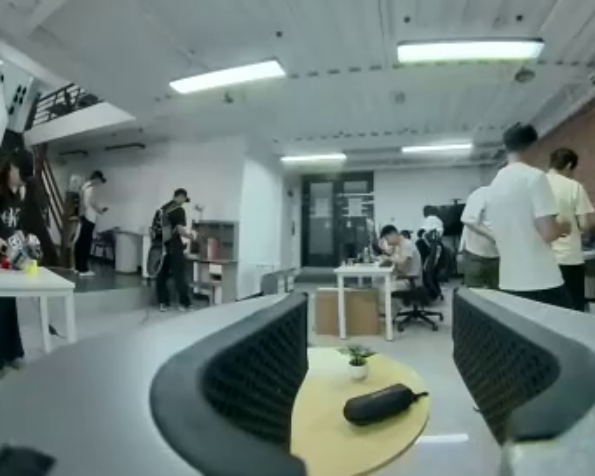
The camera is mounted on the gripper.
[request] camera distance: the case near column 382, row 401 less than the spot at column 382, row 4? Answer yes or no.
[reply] yes
